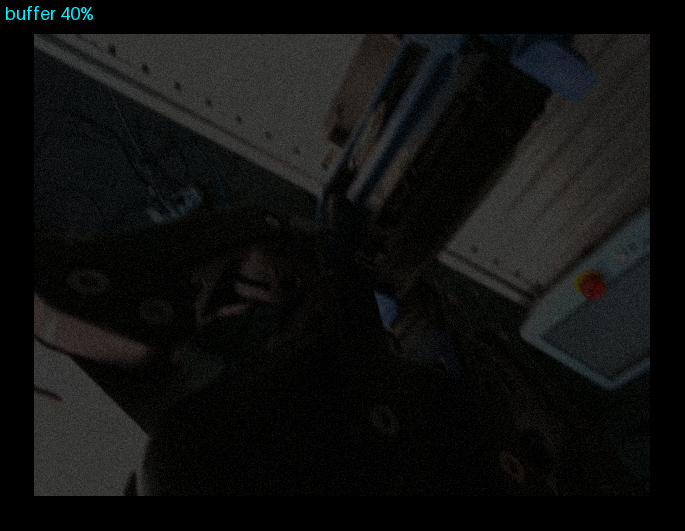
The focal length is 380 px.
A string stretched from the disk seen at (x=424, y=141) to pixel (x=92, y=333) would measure four inches.
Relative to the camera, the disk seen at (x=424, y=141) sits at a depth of four inches.
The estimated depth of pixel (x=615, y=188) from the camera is nineteen inches.
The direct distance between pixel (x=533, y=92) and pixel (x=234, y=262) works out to four inches.
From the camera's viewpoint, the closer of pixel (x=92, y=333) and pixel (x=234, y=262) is pixel (x=92, y=333).
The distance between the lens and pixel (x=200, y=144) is fifty-four inches.
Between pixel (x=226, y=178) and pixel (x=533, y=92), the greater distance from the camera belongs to pixel (x=226, y=178).
